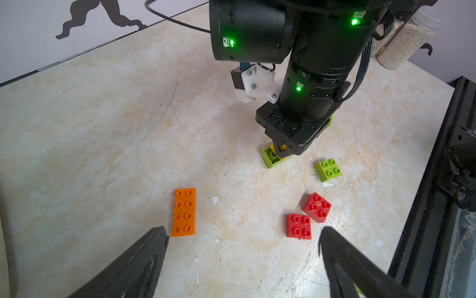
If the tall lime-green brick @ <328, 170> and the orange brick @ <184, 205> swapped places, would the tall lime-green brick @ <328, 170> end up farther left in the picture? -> Yes.
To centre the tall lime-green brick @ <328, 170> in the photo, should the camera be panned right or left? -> Right.
